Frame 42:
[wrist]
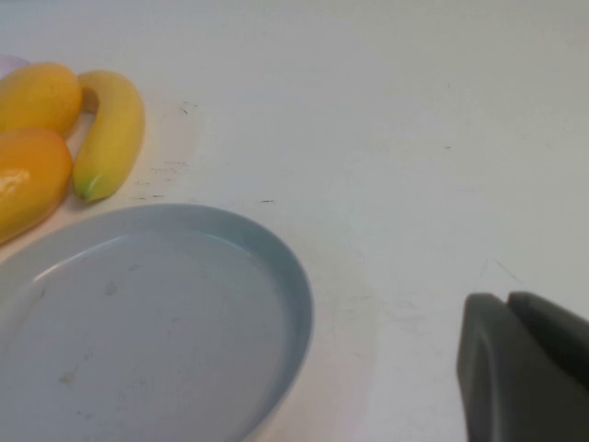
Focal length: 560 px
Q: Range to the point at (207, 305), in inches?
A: 11.3 in
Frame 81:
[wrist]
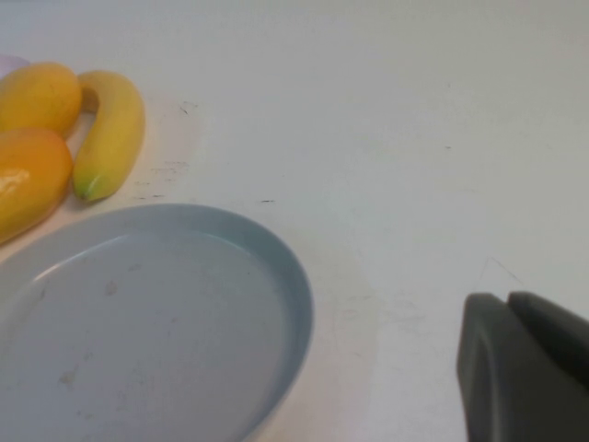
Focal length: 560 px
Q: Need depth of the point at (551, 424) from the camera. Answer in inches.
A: 2.7 in
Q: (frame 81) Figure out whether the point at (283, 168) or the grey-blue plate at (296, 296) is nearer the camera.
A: the grey-blue plate at (296, 296)
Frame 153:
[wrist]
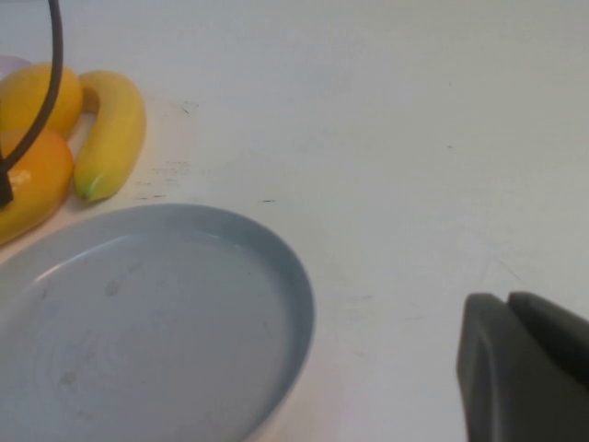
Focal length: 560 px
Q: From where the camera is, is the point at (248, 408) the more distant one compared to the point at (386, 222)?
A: no
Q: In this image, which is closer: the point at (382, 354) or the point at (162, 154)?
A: the point at (382, 354)
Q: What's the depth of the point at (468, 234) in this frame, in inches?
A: 12.4 in
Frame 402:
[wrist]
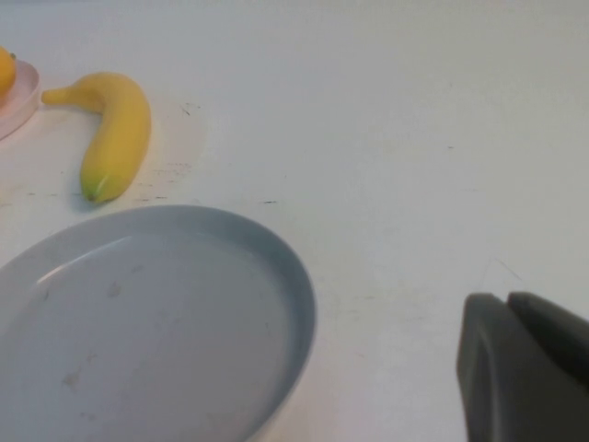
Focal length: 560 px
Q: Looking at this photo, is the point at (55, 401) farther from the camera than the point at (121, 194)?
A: no
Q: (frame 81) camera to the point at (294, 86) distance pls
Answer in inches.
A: 18.4 in
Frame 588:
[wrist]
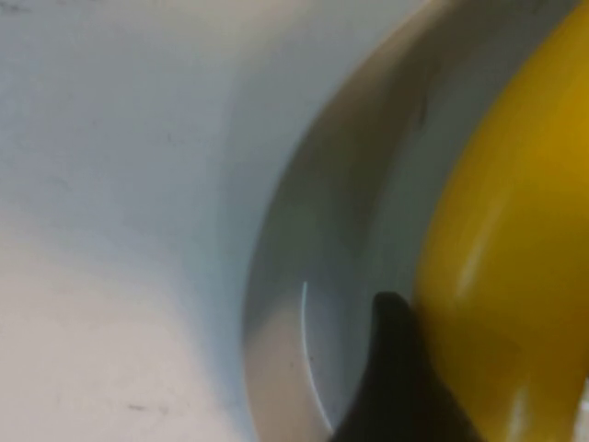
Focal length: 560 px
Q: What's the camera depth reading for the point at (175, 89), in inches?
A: 4.7 in
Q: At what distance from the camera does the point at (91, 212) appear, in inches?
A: 5.1 in
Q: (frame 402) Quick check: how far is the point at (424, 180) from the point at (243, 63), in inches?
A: 9.1 in
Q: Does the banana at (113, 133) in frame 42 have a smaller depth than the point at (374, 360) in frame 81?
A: no
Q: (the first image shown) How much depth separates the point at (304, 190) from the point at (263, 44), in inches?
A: 7.0 in
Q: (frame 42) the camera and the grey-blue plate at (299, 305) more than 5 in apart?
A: yes
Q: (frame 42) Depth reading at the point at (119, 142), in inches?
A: 14.6 in
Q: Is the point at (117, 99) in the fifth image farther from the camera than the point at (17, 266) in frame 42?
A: no
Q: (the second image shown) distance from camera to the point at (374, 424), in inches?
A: 9.1 in
